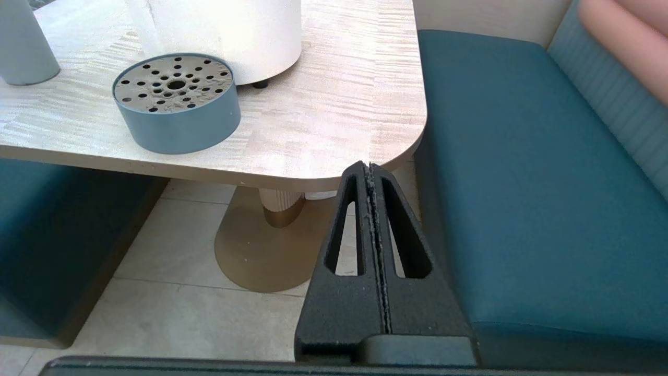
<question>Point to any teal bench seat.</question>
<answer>(532, 172)</answer>
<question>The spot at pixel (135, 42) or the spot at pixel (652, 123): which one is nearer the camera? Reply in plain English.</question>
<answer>The spot at pixel (135, 42) is closer to the camera.</answer>
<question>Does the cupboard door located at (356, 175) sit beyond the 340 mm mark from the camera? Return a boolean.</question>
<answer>I don't see the cupboard door anywhere in the frame.</answer>
